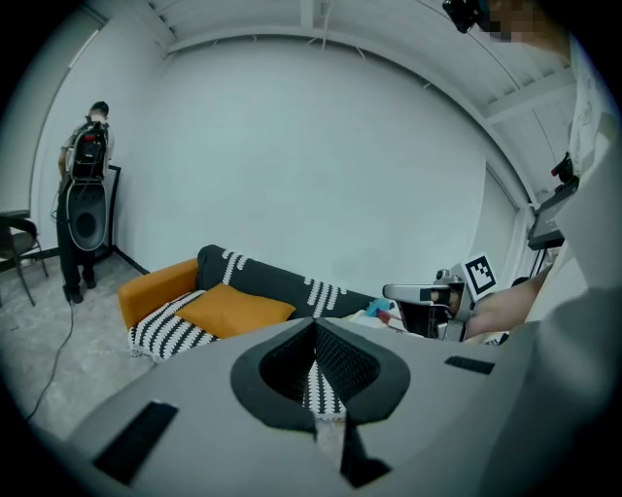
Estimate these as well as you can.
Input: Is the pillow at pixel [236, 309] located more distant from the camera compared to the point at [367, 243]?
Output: no
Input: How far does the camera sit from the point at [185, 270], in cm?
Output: 74.2 centimeters
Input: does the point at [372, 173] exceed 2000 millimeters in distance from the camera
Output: no
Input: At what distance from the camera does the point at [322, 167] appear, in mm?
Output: 949 millimeters
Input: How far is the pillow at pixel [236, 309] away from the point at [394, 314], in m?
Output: 1.045 meters
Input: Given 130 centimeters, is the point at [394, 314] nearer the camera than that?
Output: yes
